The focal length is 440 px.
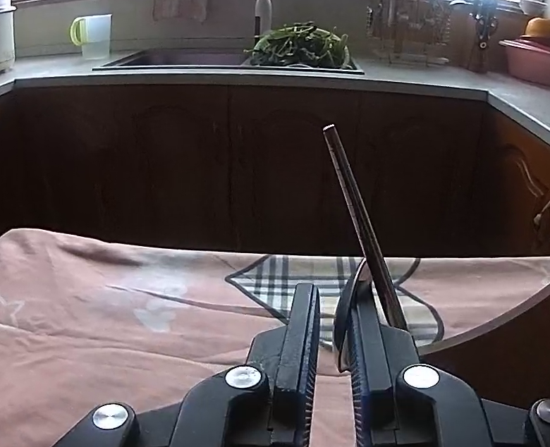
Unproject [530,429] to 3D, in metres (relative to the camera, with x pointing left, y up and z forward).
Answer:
(-0.043, -0.037, 0.060)

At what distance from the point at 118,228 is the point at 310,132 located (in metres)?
0.683

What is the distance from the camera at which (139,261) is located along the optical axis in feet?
1.396

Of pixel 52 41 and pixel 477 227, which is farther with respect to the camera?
pixel 52 41

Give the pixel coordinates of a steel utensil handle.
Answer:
(359, 215)

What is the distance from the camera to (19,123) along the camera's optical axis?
1190 millimetres

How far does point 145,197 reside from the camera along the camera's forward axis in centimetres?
128.1

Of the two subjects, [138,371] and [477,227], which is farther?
[477,227]

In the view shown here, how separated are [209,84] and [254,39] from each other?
45.4cm

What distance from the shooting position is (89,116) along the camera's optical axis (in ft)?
3.828

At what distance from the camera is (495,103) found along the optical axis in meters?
0.985

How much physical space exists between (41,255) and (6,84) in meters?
0.984

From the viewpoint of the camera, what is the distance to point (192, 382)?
0.294 metres

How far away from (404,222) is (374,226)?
3.52 inches

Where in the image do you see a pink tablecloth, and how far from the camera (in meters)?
(66, 356), 0.305 meters

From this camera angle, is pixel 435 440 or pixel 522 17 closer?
pixel 435 440

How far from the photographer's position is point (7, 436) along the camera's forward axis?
0.230 m

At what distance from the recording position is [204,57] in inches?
55.24

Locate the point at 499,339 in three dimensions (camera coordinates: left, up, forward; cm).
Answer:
(-7.0, -3.9, 12.3)
